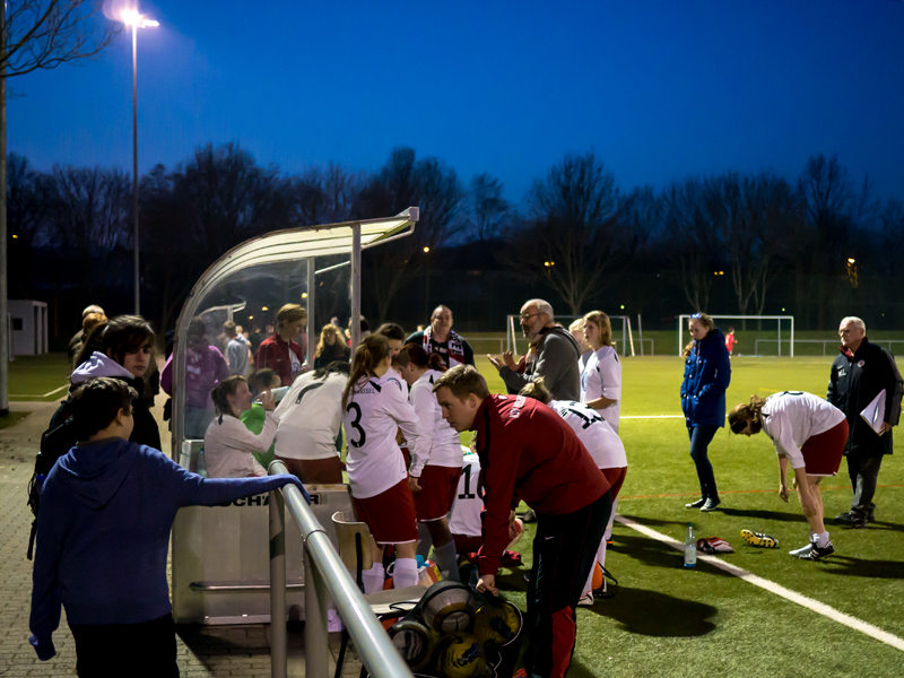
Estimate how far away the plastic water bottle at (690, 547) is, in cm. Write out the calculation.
Endpoints: (690, 522), (689, 567)
Physical size ~ 35.2 cm
Size in the image = sqrt((690 - 689)**2 + (567 - 522)**2) = 45 px
Focal length ~ 790 px
Depth = focal length * physical size / size in the image = 790 * 35.2 / 45 = 618.0 cm
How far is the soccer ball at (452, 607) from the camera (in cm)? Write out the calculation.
Endpoints: (420, 602), (477, 602)
Physical size ~ 25.5 cm
Size in the image = 477 - 420 = 57 px
Depth = focal length * physical size / size in the image = 790 * 25.5 / 57 = 353.4 cm
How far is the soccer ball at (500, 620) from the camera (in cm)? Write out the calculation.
Endpoints: (474, 622), (521, 622)
Physical size ~ 21.7 cm
Size in the image = 521 - 474 = 47 px
Depth = focal length * physical size / size in the image = 790 * 21.7 / 47 = 364.7 cm
